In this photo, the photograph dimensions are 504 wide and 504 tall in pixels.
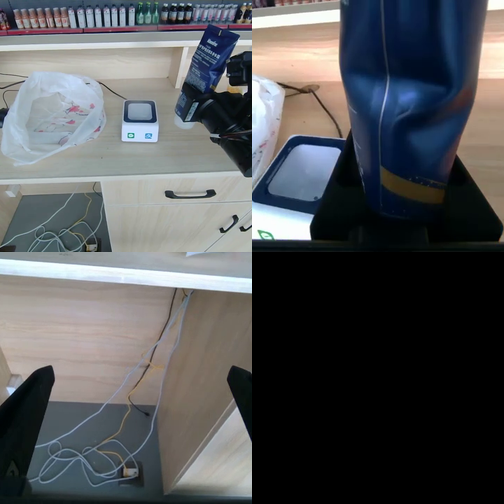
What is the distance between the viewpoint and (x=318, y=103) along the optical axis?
1.602ft

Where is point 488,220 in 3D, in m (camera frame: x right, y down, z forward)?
(0.032, 0.028, 0.068)

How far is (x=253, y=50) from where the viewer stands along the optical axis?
557 mm

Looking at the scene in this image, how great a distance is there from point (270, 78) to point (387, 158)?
0.632 m

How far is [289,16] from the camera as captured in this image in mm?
398

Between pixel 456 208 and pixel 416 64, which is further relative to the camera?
pixel 456 208

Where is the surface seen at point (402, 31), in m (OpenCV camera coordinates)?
(0.004, -0.018, 0.043)

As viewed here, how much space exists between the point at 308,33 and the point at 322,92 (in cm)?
13.2

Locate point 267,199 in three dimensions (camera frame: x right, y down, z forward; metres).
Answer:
(-0.107, 0.070, 0.219)

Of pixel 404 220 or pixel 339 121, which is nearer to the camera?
pixel 404 220

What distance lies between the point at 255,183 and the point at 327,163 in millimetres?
133

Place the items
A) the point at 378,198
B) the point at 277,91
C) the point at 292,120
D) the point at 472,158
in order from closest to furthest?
the point at 378,198 < the point at 472,158 < the point at 277,91 < the point at 292,120

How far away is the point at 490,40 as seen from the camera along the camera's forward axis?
1.471 feet

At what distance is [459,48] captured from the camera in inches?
1.77

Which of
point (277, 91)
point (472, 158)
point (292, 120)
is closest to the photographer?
point (472, 158)

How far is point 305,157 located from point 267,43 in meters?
0.411

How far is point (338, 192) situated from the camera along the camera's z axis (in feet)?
0.245

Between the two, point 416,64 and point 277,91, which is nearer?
point 416,64

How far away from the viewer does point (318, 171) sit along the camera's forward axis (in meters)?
0.236

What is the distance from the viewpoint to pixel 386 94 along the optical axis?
0.049m

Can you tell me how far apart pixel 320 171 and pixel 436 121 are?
0.204 m

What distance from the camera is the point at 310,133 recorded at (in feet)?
1.324

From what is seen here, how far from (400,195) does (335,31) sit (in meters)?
0.492
